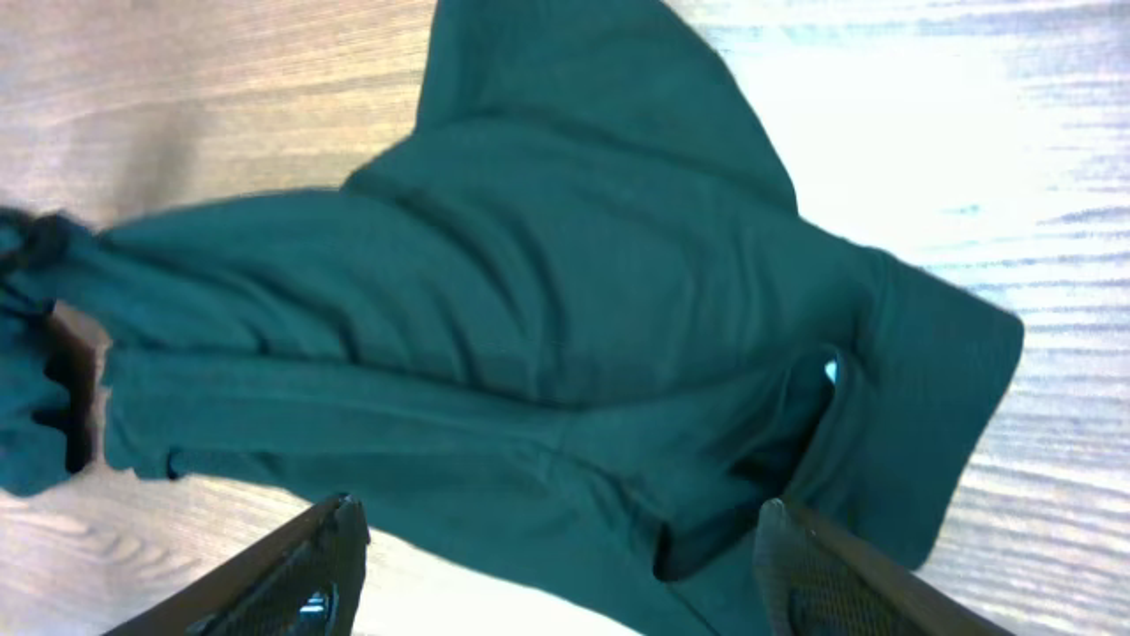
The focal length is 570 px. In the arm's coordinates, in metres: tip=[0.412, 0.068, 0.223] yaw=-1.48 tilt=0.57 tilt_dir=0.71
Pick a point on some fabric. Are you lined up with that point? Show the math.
Fabric: at (507, 338)
Going straight down, the gripper lands at: (701, 396)
Gap right in the picture ~ -0.121 m
Gap up in the picture ~ 0.027 m
Picture right, in the arm's axes = (cos(yaw), sin(yaw)) = (cos(-1.48), sin(-1.48)) = (0.091, -0.996)
Picture up, in the arm's axes = (-sin(yaw), cos(yaw)) = (0.996, 0.091)
Move = gap right * picture right + gap up * picture up = -0.121 * (0.091, -0.996) + 0.027 * (0.996, 0.091) = (0.016, 0.123) m
Target = tip + move = (0.412, 0.068) + (0.016, 0.123) = (0.428, 0.191) m
Distance to move = sqrt(0.016**2 + 0.123**2) = 0.124 m
Lined up (within 0.02 m)? 0.124 >= 0.02, so no
